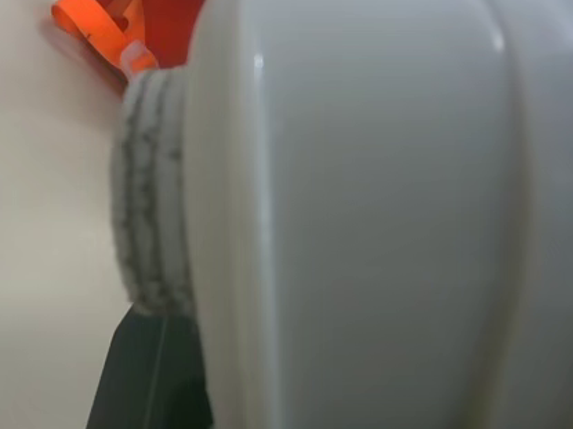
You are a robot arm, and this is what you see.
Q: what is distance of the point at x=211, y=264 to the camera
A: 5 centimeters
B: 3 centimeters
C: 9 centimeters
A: A: 5 centimeters
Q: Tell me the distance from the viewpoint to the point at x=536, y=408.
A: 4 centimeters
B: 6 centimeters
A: B: 6 centimeters
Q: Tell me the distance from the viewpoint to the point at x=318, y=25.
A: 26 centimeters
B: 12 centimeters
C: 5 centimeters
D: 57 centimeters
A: C: 5 centimeters
